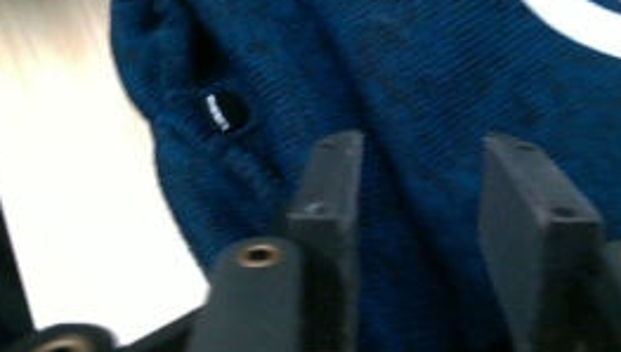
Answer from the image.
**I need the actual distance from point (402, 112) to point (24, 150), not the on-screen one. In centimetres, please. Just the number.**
15.1

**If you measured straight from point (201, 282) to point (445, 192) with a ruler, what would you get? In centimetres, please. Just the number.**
8.1

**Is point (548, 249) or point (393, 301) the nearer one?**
point (548, 249)

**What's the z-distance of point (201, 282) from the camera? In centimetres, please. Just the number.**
16.1

